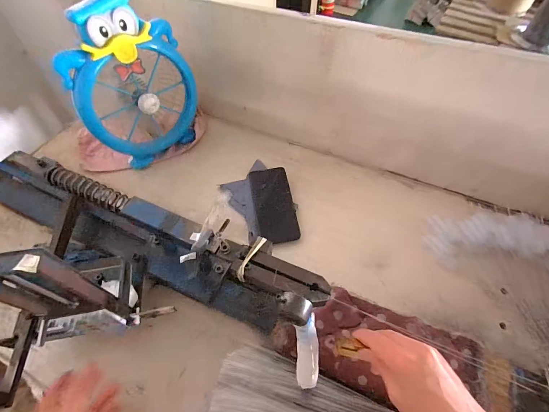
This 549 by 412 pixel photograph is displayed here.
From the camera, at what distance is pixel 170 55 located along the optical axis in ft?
1.826

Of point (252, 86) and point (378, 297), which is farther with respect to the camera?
point (252, 86)

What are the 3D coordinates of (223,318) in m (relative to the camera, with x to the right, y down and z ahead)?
(-0.082, 0.182, 0.463)

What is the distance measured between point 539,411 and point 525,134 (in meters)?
0.401

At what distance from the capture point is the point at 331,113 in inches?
23.13

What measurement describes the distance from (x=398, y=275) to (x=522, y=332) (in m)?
0.194

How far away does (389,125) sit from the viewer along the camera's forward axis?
0.570 metres

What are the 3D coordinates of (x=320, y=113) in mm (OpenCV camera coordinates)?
(96, -192, 597)

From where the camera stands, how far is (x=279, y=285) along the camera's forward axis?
12.89 inches

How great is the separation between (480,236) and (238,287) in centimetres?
43.1

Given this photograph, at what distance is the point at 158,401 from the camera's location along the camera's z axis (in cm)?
40.3

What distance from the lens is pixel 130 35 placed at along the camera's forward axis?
482mm

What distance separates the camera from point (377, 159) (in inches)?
24.84

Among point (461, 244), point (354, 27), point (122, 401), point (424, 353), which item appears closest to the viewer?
point (424, 353)

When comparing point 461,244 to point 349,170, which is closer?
point 461,244

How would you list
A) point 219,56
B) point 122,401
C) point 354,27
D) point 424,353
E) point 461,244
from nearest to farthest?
point 424,353 < point 122,401 < point 354,27 < point 461,244 < point 219,56

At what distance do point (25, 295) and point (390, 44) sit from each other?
58.8 cm

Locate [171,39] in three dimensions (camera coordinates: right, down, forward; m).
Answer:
(-0.200, -0.321, 0.553)

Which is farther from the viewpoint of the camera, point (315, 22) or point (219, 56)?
point (219, 56)

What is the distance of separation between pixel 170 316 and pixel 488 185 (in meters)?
0.632

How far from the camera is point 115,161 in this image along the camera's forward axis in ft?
2.148

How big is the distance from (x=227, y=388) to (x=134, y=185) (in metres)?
0.429

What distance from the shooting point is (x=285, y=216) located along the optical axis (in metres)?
0.550
